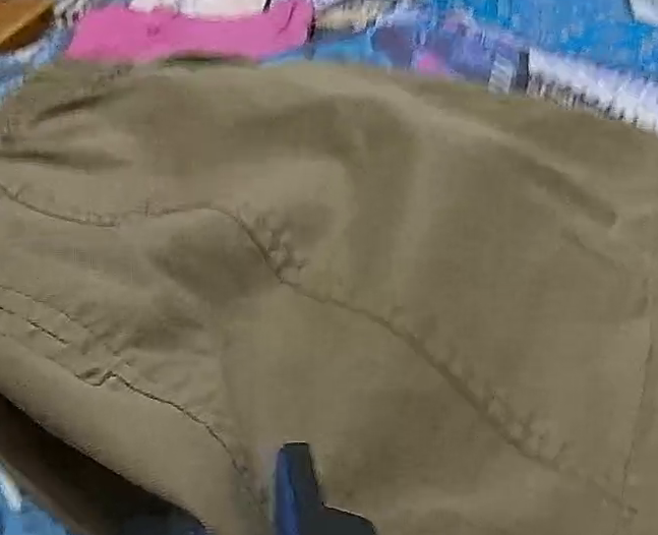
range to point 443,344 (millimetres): 177
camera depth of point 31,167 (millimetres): 221
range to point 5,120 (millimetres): 258
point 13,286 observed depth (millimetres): 136
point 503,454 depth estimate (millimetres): 162
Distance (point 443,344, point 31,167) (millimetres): 165
